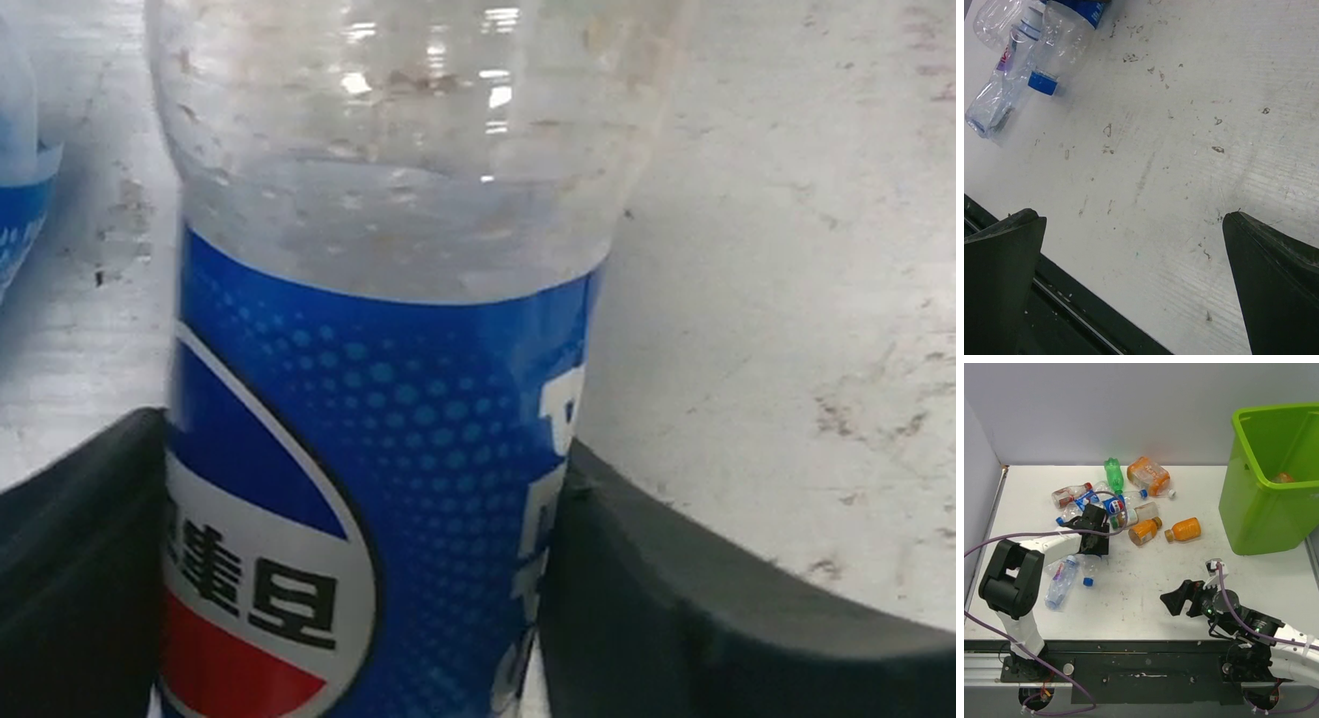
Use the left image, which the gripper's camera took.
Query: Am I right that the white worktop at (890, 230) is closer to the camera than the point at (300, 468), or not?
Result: No
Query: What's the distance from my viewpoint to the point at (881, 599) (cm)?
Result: 17.8
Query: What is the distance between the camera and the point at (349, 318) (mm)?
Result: 96
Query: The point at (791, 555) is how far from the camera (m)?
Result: 0.174
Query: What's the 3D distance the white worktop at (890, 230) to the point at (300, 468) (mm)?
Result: 105
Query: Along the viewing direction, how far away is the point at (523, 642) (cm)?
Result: 11.9
